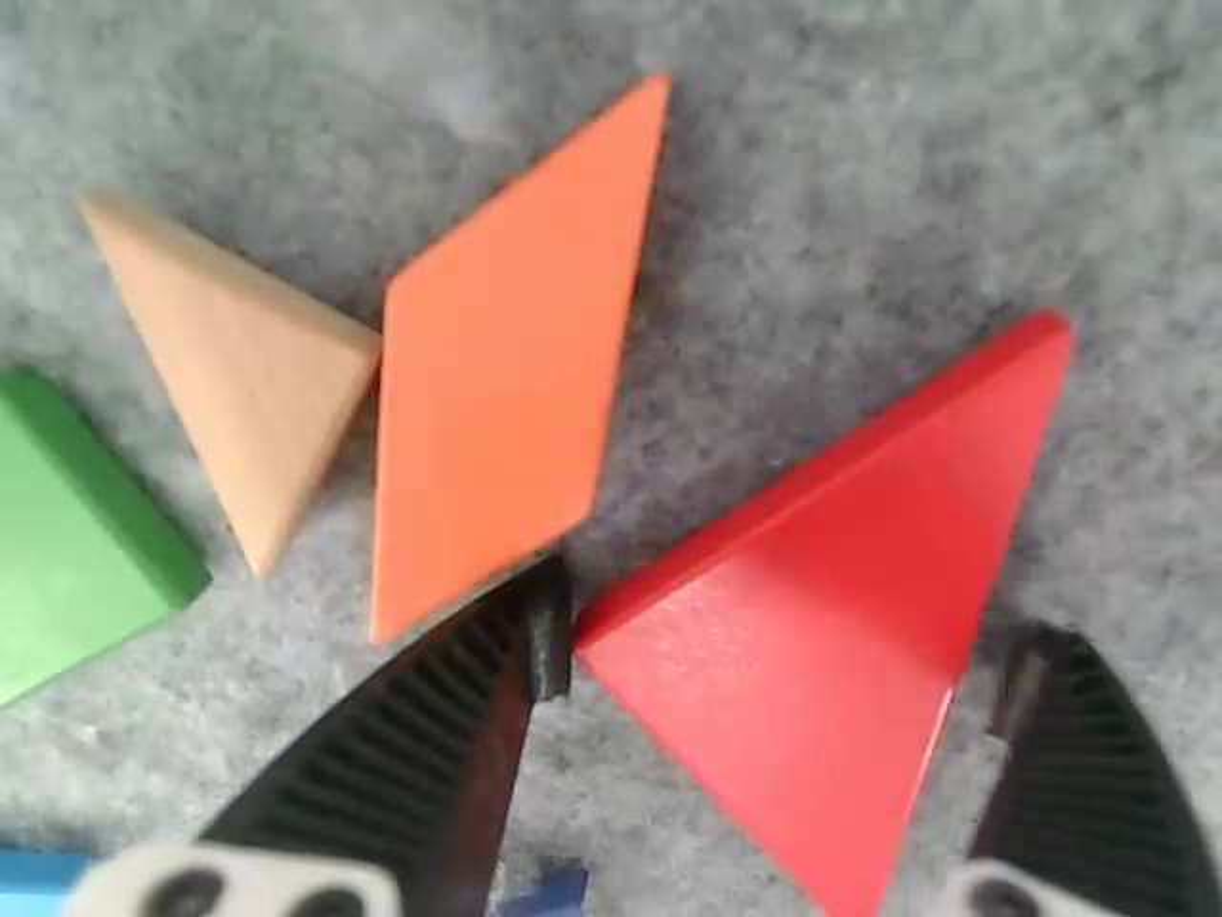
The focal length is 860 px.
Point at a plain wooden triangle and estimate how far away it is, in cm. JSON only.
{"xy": [239, 373], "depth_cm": 10.1}
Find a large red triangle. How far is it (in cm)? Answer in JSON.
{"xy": [841, 612], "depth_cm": 11.5}
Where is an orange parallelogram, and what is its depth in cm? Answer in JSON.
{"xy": [506, 365], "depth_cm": 10.2}
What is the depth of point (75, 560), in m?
0.113
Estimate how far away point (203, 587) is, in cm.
12.1
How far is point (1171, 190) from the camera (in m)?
0.096
